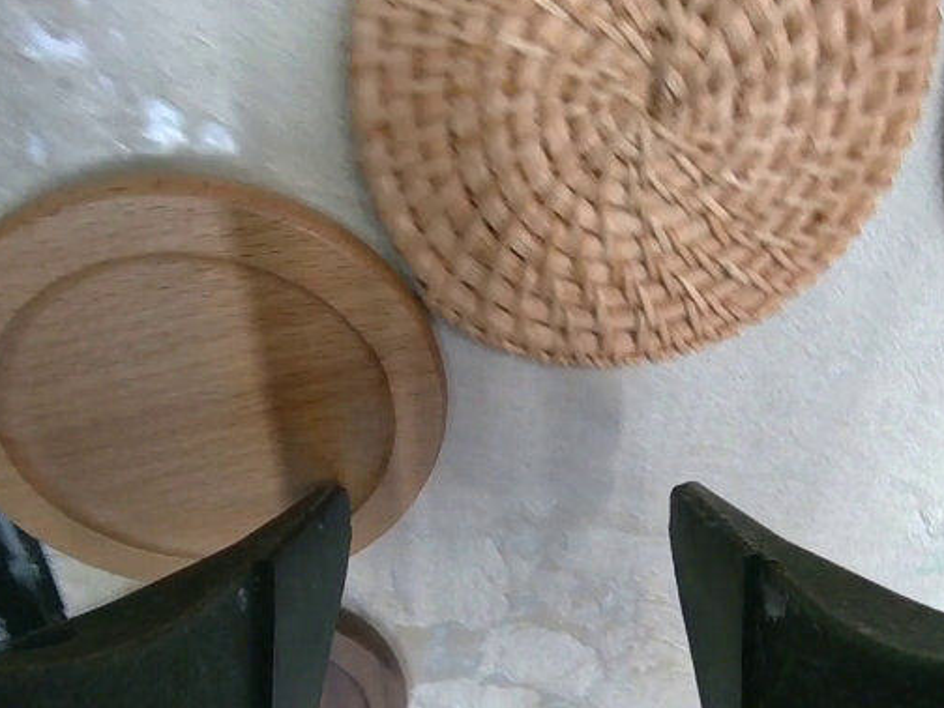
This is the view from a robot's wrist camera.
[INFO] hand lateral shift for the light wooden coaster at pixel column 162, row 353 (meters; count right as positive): -0.060
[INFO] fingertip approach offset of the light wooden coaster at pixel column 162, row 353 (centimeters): 0.7
